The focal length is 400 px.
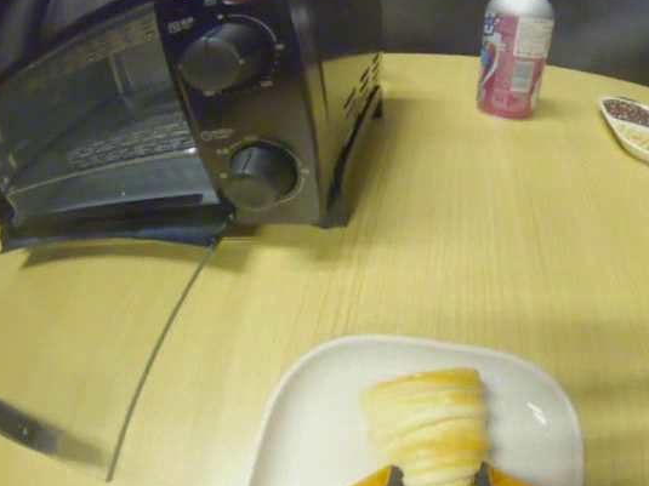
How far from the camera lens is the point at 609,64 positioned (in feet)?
1.55

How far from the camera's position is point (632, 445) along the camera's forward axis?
120 millimetres

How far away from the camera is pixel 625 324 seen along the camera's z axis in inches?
6.77

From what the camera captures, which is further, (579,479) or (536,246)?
(536,246)

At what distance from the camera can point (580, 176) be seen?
0.28 meters

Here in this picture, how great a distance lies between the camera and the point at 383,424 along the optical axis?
0.14 m

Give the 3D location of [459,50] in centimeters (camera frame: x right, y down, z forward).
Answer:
(18.7, -38.3, 57.0)

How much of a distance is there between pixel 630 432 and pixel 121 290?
1.124 ft

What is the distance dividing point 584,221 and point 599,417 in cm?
16.6

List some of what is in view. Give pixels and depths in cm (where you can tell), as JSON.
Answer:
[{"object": "black toaster oven", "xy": [169, 98]}, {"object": "white square plate", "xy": [314, 436], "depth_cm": 16.2}, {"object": "pale ridged bread roll", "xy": [430, 436], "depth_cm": 12.5}]

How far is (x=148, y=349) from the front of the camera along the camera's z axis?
0.745ft

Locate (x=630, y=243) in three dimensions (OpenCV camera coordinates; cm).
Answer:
(20.7, -1.0, 21.7)

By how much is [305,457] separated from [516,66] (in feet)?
1.33

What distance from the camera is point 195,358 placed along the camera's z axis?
0.704 ft

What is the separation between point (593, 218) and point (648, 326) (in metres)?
0.11

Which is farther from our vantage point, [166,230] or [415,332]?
[166,230]

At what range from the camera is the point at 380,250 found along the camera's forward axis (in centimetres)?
24.9

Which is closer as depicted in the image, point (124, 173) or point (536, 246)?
point (536, 246)
